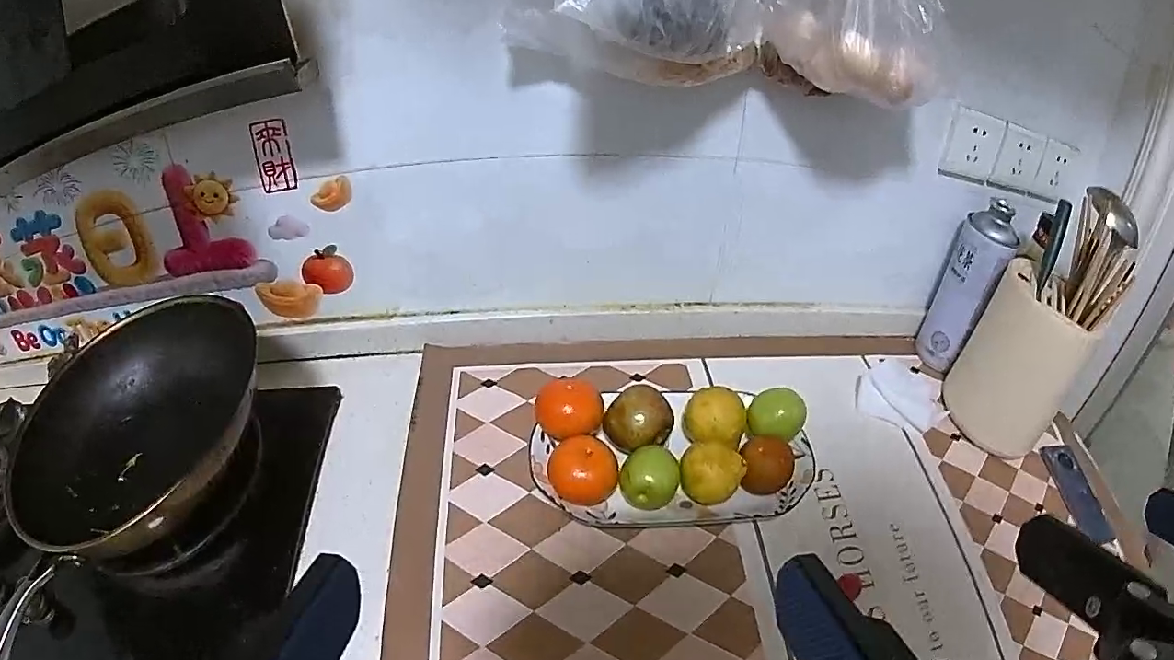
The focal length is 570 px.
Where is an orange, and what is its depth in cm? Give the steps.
Pixel: (583, 467)
Opposite edges: (555, 450), (611, 490)
Size in the image = √((611 - 555)² + (490 - 450)²) = 69 px
True size ≈ 6.0 cm
Distance = focal length · true size / size in the image = 570 · 6.0 / 69 = 49.6 cm
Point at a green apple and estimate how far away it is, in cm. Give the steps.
Pixel: (650, 475)
Opposite edges: (649, 445), (649, 510)
Size in the image = 510 - 445 = 65 px
True size ≈ 5.6 cm
Distance = focal length · true size / size in the image = 570 · 5.6 / 65 = 49.1 cm
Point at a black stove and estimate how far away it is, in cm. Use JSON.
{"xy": [108, 637], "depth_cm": 38.0}
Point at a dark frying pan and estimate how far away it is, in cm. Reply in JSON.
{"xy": [133, 429], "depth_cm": 48.5}
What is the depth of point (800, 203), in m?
0.572
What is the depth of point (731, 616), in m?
0.440
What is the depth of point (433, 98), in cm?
46.7
